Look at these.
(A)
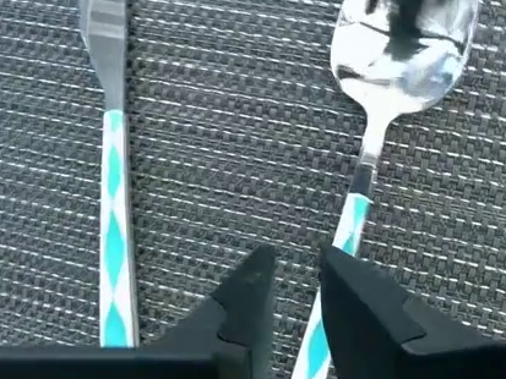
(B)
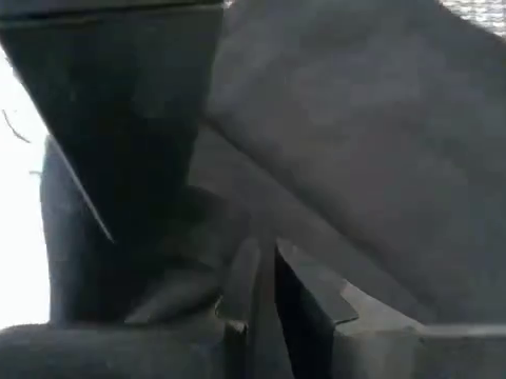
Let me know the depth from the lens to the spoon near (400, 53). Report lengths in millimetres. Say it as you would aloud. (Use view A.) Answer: one hundred thirty-eight millimetres
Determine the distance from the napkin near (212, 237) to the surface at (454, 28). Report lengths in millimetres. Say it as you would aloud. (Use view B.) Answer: one hundred forty-eight millimetres
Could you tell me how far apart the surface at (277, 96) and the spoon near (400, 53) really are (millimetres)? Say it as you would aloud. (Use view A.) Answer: forty-six millimetres
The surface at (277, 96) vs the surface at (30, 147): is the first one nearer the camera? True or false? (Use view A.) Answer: true
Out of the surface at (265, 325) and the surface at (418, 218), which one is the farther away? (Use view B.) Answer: the surface at (418, 218)
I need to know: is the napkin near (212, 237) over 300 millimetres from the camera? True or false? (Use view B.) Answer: false
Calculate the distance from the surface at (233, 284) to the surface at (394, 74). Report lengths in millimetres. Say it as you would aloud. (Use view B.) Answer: one hundred twenty-nine millimetres
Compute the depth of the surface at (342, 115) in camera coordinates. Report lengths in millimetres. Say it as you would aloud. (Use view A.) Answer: one hundred forty-four millimetres
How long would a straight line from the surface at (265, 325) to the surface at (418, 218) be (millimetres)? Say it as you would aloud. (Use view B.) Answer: seventy-five millimetres
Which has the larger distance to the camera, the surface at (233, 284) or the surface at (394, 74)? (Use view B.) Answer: the surface at (394, 74)
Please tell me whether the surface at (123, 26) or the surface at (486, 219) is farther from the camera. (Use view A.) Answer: the surface at (123, 26)
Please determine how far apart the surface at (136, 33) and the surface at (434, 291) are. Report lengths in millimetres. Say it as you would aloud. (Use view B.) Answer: one hundred thirty-two millimetres
